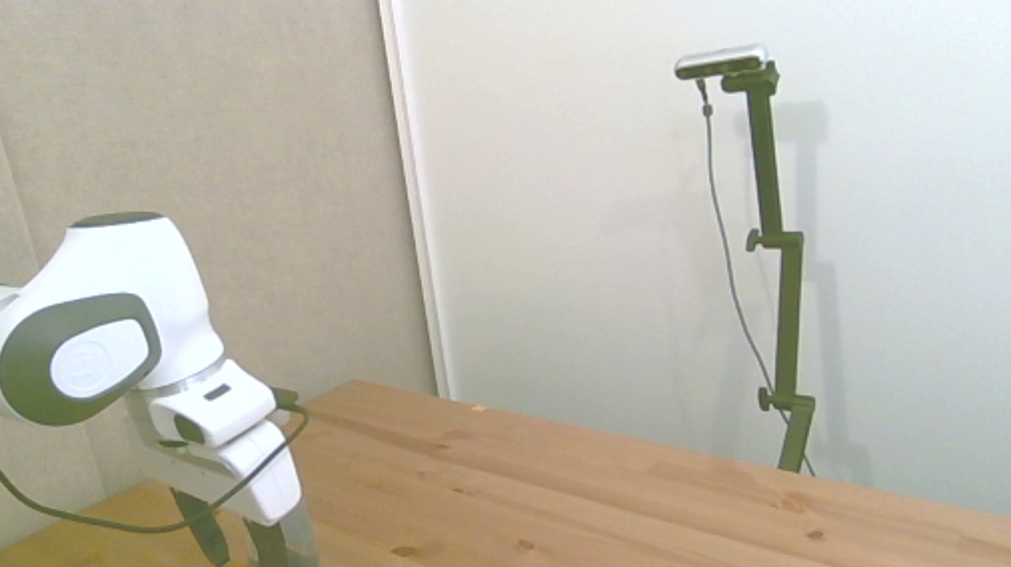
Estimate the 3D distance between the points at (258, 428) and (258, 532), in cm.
10.0
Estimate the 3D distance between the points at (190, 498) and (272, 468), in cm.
15.0
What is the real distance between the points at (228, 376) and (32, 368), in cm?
15.6
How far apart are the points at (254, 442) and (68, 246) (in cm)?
20.0
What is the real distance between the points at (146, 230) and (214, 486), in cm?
21.8
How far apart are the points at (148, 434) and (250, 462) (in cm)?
9.5
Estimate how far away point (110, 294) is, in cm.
55.8
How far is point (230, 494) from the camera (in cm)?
63.7
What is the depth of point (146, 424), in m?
0.626
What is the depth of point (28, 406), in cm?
52.2
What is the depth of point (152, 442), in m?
0.702
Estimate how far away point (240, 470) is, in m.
0.599
